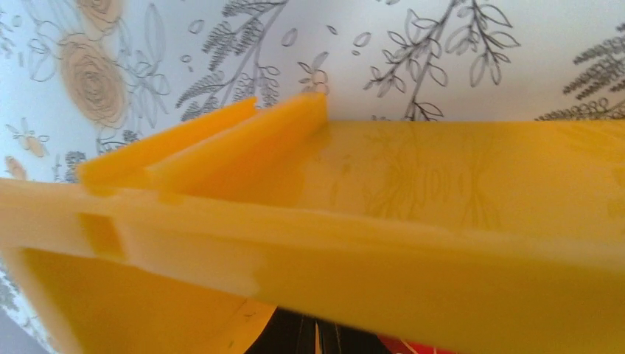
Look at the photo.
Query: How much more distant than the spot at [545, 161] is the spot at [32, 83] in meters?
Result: Approx. 0.095 meters.
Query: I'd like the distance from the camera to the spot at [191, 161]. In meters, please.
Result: Approx. 0.062 meters.
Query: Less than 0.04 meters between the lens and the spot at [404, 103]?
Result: Nope.
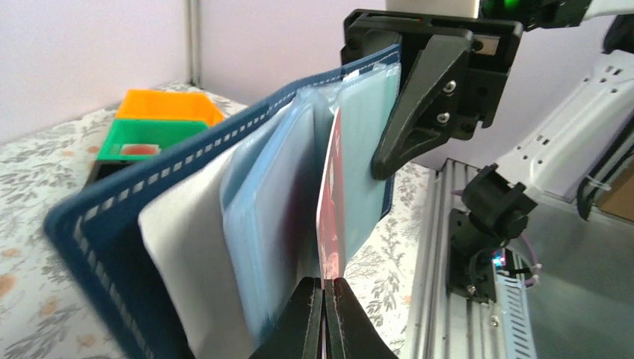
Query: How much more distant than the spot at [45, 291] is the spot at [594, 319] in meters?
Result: Approx. 0.112 meters.
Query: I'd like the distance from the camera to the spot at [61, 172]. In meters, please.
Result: Approx. 0.515 meters.
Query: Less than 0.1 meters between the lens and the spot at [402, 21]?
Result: Nope.
